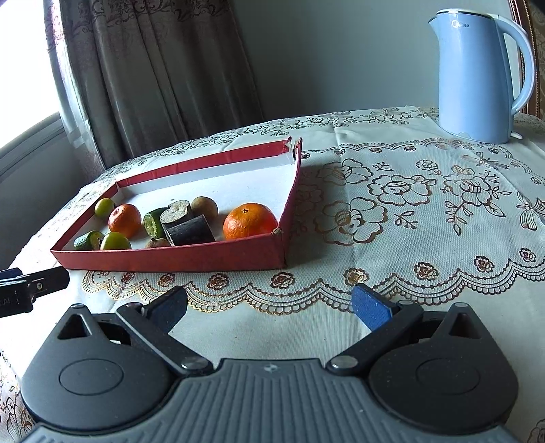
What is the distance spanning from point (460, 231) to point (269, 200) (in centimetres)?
19.2

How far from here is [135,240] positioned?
0.271 m

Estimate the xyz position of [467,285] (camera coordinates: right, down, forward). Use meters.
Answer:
(0.134, 0.040, 0.132)

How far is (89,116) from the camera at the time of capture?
615 millimetres

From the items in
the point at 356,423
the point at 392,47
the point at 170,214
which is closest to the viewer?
the point at 356,423

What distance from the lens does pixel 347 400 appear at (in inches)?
1.68

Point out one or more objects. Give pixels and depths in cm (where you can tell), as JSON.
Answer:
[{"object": "shallow red tray", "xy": [177, 261], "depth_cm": 19.8}, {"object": "light blue electric kettle", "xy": [477, 75]}]

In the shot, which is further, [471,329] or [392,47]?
[392,47]

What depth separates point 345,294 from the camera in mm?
157

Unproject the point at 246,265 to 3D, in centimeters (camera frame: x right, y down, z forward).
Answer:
(-1.7, 3.0, 19.2)

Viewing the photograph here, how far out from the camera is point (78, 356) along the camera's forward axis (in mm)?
47

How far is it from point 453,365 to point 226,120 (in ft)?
4.115

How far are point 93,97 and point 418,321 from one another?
931 mm

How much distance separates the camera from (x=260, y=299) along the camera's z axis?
171 millimetres

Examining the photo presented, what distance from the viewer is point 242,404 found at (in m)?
0.043

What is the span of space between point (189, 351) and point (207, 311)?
4.57 inches

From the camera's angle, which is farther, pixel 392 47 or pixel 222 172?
pixel 392 47

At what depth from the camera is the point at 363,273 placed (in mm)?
167
